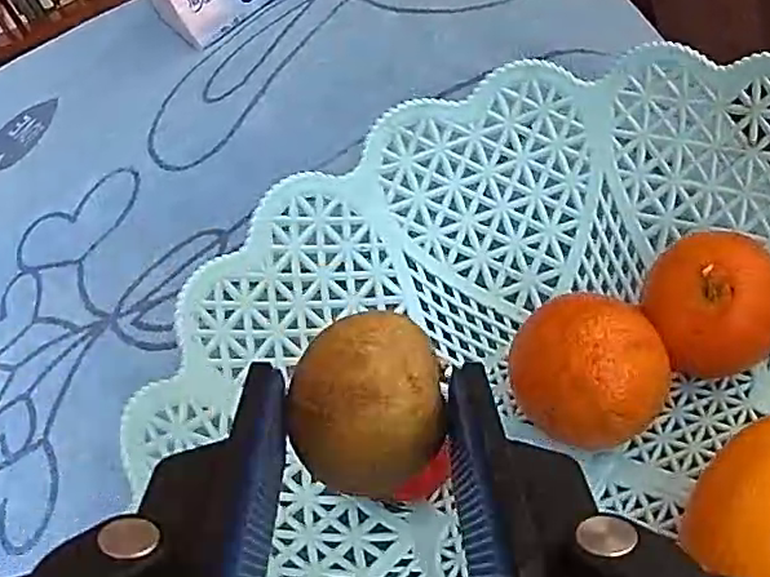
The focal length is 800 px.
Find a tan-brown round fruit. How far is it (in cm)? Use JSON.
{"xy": [364, 384], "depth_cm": 11.2}
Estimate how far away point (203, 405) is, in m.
0.199
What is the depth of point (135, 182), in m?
0.391
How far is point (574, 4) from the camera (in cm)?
35.3
